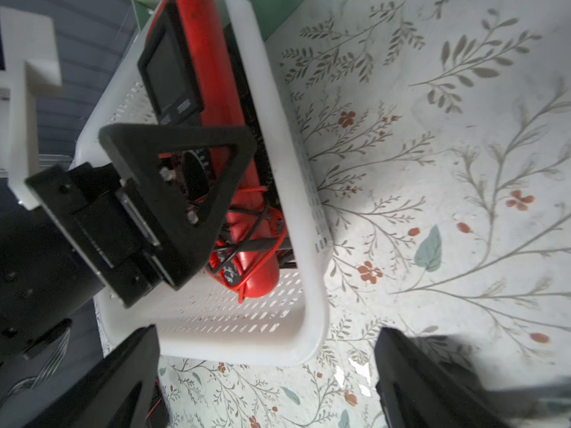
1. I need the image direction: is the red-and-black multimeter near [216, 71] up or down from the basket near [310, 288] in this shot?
Up.
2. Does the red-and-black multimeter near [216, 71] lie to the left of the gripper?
Yes.
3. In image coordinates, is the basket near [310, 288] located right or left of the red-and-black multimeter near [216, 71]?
Right.
